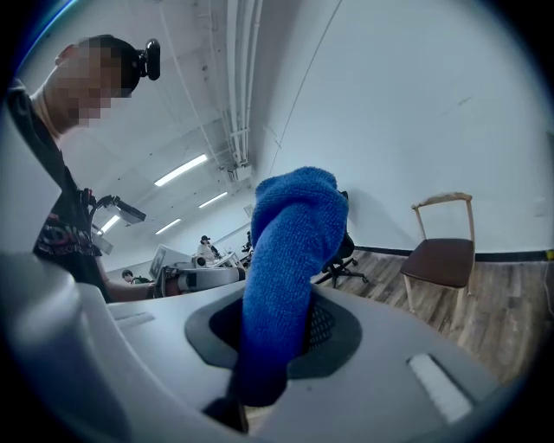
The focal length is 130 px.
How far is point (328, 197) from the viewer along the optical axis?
7.9cm

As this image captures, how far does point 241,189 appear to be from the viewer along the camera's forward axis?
519.3 cm

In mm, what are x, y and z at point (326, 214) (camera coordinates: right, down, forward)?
(31, -2, 78)

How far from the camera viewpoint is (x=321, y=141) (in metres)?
1.381

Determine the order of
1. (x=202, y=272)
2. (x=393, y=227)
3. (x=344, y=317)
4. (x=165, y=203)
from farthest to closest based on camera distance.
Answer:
1. (x=165, y=203)
2. (x=393, y=227)
3. (x=202, y=272)
4. (x=344, y=317)

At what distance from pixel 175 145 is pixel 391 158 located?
364.1 centimetres

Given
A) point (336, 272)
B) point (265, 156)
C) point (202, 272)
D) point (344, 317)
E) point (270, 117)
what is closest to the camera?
point (344, 317)

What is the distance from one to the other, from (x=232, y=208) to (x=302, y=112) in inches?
171.26

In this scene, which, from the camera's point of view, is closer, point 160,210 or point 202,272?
point 202,272

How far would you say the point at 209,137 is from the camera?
2617 millimetres

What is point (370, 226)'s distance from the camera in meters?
1.370

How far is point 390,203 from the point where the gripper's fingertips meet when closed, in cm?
144.2

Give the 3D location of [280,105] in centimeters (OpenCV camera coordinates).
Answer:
(4.7, -163.3, 157.0)

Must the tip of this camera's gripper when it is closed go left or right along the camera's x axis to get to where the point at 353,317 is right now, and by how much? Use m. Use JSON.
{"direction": "right", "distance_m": 0.048}

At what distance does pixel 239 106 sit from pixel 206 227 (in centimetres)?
433.1

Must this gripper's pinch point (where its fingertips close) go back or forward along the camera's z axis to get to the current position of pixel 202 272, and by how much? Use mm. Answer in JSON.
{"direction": "forward", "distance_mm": 39}

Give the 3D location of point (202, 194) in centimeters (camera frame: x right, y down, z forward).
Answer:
(-277.0, -87.9, 449.5)

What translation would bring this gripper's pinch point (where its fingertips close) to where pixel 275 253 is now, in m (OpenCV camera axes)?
(0.006, -0.033, -0.033)

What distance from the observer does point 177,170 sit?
82.21 inches

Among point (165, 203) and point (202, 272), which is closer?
point (202, 272)

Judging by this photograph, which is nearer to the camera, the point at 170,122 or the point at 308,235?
the point at 308,235

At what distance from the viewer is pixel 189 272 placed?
0.477 feet

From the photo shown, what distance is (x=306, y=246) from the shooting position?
73mm

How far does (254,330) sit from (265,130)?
9.394ft

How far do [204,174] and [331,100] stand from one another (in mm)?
3861

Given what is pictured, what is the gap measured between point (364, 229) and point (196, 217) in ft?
17.789

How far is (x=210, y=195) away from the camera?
464.5 centimetres
